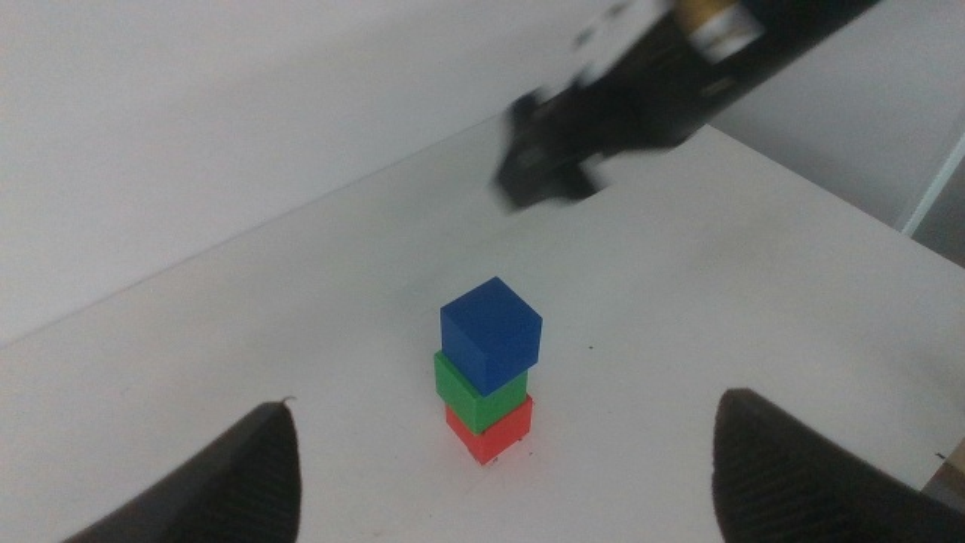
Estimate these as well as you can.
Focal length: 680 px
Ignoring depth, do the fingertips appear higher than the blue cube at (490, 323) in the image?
no
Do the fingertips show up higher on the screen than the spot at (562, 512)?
yes
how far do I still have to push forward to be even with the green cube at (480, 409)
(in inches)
12.7 in
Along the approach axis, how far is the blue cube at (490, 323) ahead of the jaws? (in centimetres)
31.7 cm
